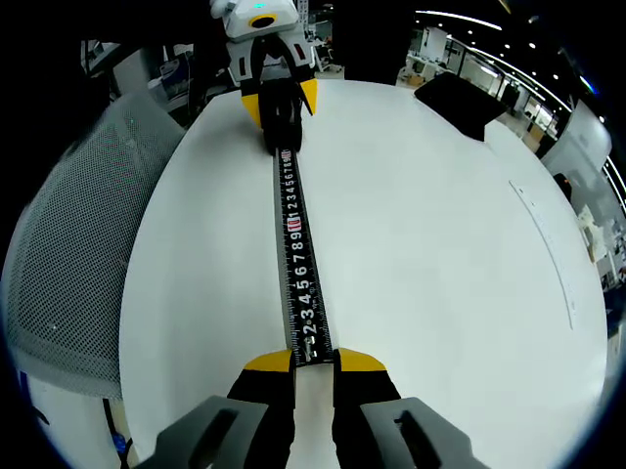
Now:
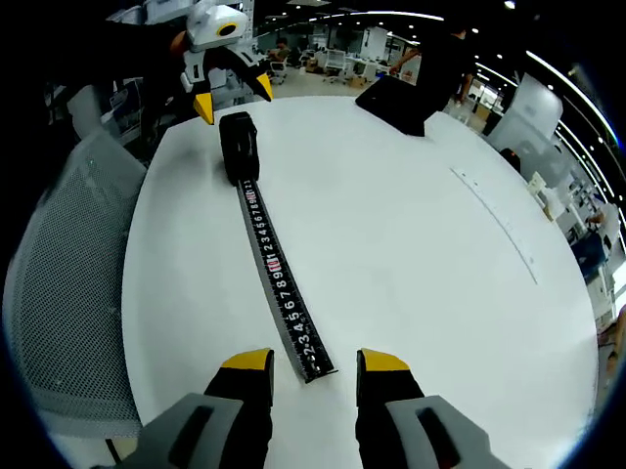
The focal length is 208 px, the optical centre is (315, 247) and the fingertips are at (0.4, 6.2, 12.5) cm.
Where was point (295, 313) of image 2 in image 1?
[307, 295]
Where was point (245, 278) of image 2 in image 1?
[260, 251]
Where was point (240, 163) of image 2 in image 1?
[280, 133]
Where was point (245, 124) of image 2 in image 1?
[292, 90]
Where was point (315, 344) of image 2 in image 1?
[320, 326]
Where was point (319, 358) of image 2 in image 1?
[320, 342]
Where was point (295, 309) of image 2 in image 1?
[308, 290]
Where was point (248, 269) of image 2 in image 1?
[267, 239]
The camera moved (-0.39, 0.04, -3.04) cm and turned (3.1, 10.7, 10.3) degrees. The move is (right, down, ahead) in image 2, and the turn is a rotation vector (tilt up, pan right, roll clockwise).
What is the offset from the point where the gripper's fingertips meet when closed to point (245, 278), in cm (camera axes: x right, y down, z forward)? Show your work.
Same point in image 1: (260, 251)
Lens distortion: too large to triangulate
Depth ~ 18.4 cm
Right of the camera ~ -6.5 cm
Down from the camera ~ 2.9 cm
From the fingertips = (right, down, depth) - fingertips = (-6.5, 2.9, 18.4) - (0.4, 6.2, 12.5) = (-6.9, -3.3, 5.9) cm
Between the fingers? no
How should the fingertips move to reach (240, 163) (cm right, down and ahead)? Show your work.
Same point in image 1: (280, 133)
Lens distortion: too large to triangulate
Depth ~ 24.0 cm
Right of the camera ~ -9.7 cm
Down from the camera ~ -10.8 cm
From the fingertips = (right, down, depth) - fingertips = (-9.7, -10.8, 24.0) - (0.4, 6.2, 12.5) = (-10.1, -17.0, 11.5) cm
Between the fingers? no
